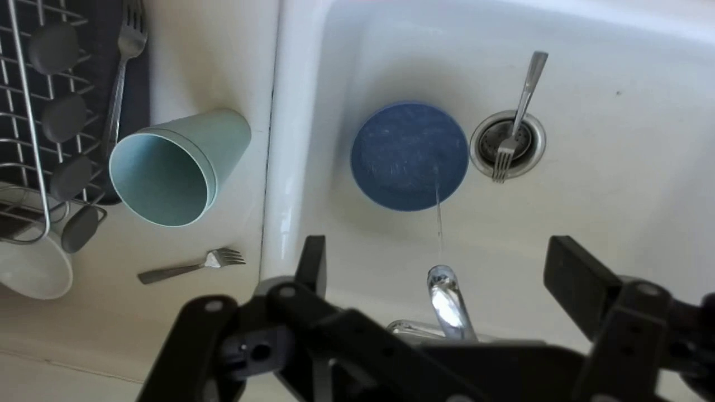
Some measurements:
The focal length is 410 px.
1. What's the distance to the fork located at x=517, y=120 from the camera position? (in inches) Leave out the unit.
24.3
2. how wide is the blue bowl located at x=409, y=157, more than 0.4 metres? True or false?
false
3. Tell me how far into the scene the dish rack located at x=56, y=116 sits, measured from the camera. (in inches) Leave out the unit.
15.3
